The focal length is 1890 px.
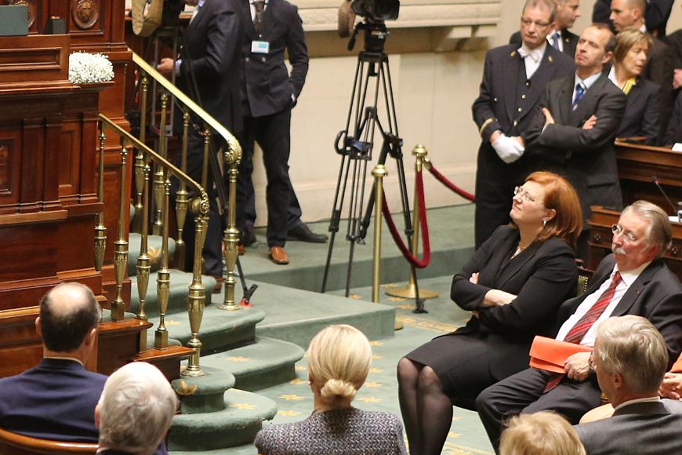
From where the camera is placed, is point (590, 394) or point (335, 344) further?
point (590, 394)

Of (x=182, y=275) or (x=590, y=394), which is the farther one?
(x=182, y=275)

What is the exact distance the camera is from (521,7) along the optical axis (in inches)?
507

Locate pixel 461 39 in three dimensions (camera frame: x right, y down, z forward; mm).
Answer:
(779, -1218, 12319)

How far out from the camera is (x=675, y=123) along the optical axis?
9.56m

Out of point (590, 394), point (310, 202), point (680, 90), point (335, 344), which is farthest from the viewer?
point (310, 202)

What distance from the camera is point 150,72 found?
7903 millimetres

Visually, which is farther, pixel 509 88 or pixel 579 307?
pixel 509 88

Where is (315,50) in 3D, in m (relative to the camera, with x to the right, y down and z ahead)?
(-0.15, -1.07, 11.44)

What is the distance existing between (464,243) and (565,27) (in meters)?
1.49

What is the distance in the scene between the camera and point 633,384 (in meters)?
5.01

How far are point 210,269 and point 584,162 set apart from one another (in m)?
1.87

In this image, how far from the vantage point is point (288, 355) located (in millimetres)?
8010

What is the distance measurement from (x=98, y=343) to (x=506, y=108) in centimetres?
310

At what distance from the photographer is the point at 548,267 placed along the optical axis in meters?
6.53

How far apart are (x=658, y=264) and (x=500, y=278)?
62 centimetres

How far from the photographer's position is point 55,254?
6.61 meters

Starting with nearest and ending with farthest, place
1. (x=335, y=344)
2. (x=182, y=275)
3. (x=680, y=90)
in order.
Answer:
(x=335, y=344), (x=182, y=275), (x=680, y=90)

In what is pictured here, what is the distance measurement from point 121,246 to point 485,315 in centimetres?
142

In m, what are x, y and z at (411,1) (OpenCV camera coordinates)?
(0.44, -1.40, 11.80)

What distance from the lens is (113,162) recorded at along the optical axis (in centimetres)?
790

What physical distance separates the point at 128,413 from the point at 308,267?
19.1 ft

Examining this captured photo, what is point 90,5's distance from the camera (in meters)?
7.87
